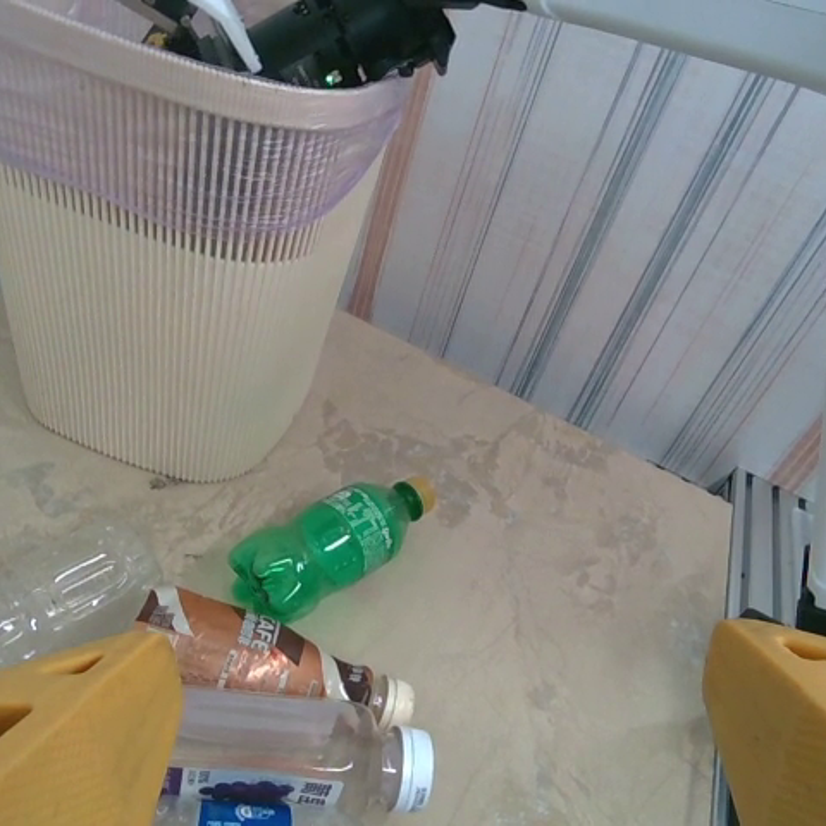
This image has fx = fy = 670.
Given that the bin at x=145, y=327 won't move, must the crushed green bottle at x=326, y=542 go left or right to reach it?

left

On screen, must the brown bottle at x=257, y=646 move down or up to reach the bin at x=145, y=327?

up

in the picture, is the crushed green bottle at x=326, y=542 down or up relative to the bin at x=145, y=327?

down

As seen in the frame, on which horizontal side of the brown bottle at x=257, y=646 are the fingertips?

right

